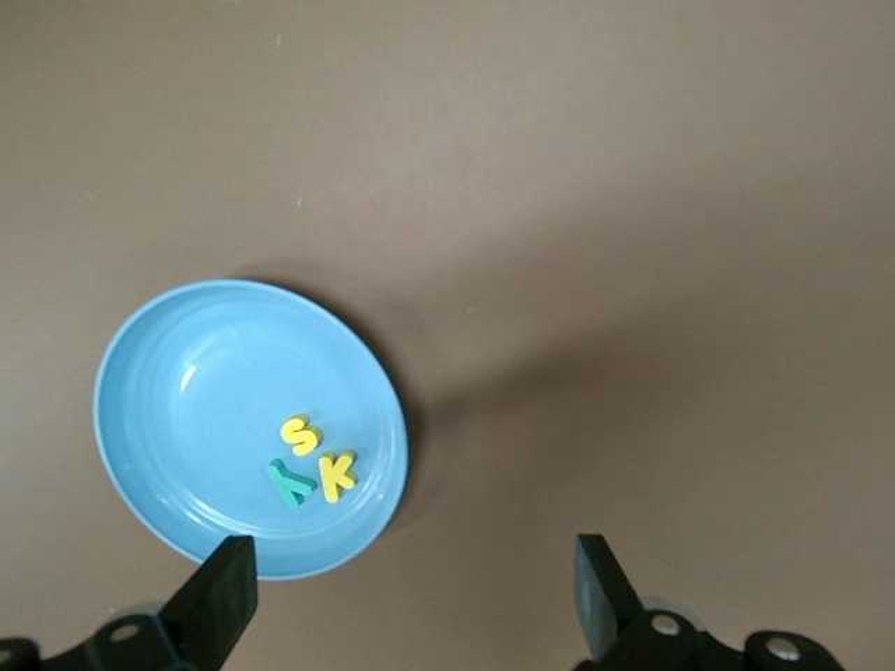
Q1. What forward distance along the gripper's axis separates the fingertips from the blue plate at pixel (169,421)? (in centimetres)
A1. About 18.3 centimetres

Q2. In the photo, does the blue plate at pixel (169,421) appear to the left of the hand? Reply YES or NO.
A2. YES

